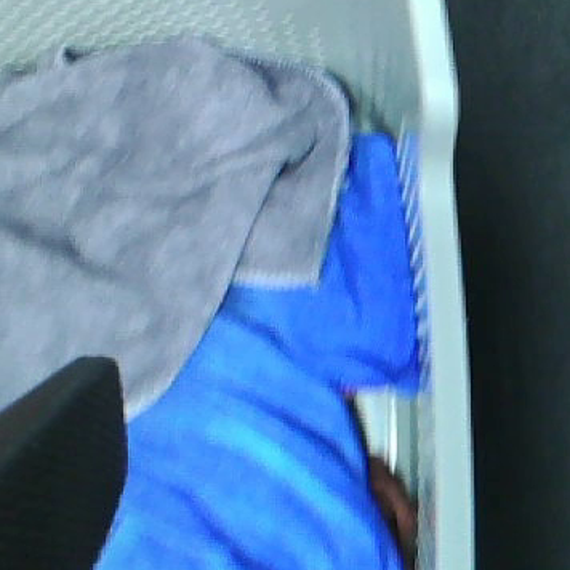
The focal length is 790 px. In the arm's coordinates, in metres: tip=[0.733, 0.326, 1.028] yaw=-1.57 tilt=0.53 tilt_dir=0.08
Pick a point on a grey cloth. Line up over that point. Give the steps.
Grey cloth: pixel (98, 208)
Going straight down, the gripper lands at: (390, 359)
Offset right in the image ≈ -0.133 m
Offset up in the image ≈ 0.065 m
Image right, in the arm's axes = (cos(yaw), sin(yaw)) = (cos(-1.57), sin(-1.57)) = (0.001, -1.000)
Image up, in the arm's axes = (-sin(yaw), cos(yaw)) = (1.000, 0.001)
Move = offset right × image right + offset up × image up = -0.133 × (0.001, -1.000) + 0.065 × (1.000, 0.001) = (0.065, 0.133) m
New position = tip + move = (0.733, 0.326) + (0.065, 0.133) = (0.798, 0.459) m
Length of the move = √(0.065² + 0.133²) = 0.148 m
Lined up before the move (within 0.02 m)? 0.148 ≥ 0.02, so no
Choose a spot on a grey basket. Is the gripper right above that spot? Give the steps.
Grey basket: pixel (433, 175)
Going straight down, the gripper lands at: (390, 359)
Offset right in the image ≈ 0.013 m
Offset up in the image ≈ 0.060 m
Image right, in the arm's axes = (cos(yaw), sin(yaw)) = (cos(-1.57), sin(-1.57)) = (0.001, -1.000)
Image up, in the arm's axes = (-sin(yaw), cos(yaw)) = (1.000, 0.001)
Move = offset right × image right + offset up × image up = 0.013 × (0.001, -1.000) + 0.060 × (1.000, 0.001) = (0.060, -0.013) m
New position = tip + move = (0.733, 0.326) + (0.060, -0.013) = (0.793, 0.313) m
Length of the move = √(0.060² + (-0.013)²) = 0.061 m
Lined up (within 0.02 m)? 0.061 ≥ 0.02, so no
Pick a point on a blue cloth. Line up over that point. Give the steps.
Blue cloth: pixel (258, 497)
Going straight down, the gripper lands at: (390, 359)
Offset right in the image ≈ -0.053 m
Offset up in the image ≈ -0.055 m
Image right, in the arm's axes = (cos(yaw), sin(yaw)) = (cos(-1.57), sin(-1.57)) = (0.001, -1.000)
Image up, in the arm's axes = (-sin(yaw), cos(yaw)) = (1.000, 0.001)
Move = offset right × image right + offset up × image up = -0.053 × (0.001, -1.000) + (-0.055) × (1.000, 0.001) = (-0.055, 0.053) m
New position = tip + move = (0.733, 0.326) + (-0.055, 0.053) = (0.678, 0.379) m
Length of the move = √((-0.055)² + 0.053²) = 0.076 m
Lined up before the move (within 0.02 m)? 0.076 ≥ 0.02, so no
